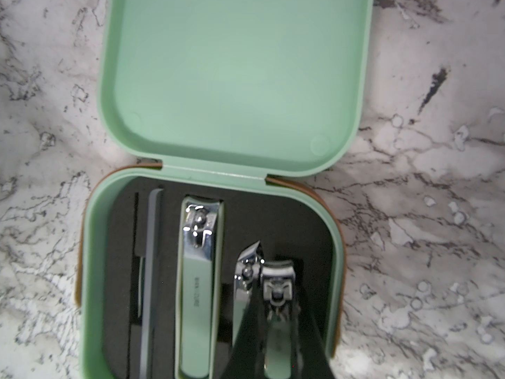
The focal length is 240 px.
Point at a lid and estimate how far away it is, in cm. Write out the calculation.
Position in the image: (234, 74)
Opposite edges: (103, 57), (364, 73)
Apparent size = sqrt((364 - 103)**2 + (73 - 57)**2) = 261 px
Actual size ~ 11.2 cm
Depth = focal length * actual size / apparent size = 240 * 11.2 / 261 = 10.3 cm
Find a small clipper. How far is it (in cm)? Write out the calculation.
Position in the image: (203, 211)
Opposite edges: (181, 287), (213, 289)
Apparent size = sqrt((213 - 181)**2 + (289 - 287)**2) = 32 px
Actual size ~ 1.4 cm
Depth = focal length * actual size / apparent size = 240 * 1.4 / 32 = 10.5 cm
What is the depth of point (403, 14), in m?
0.100
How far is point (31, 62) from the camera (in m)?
0.118
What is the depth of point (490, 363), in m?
0.105
